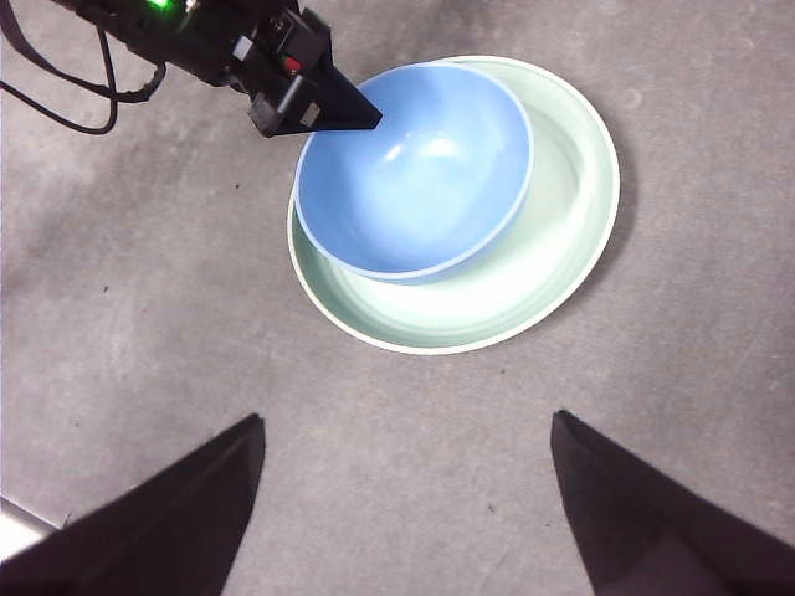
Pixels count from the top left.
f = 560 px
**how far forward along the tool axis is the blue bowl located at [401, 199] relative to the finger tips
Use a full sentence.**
The axial distance from the jaws to the blue bowl located at [401, 199] is 26 centimetres.

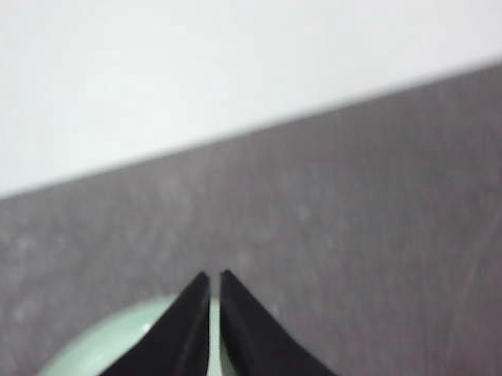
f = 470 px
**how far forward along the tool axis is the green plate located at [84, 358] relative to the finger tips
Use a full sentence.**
The axial distance from the jaws to the green plate located at [84, 358] is 20 centimetres.

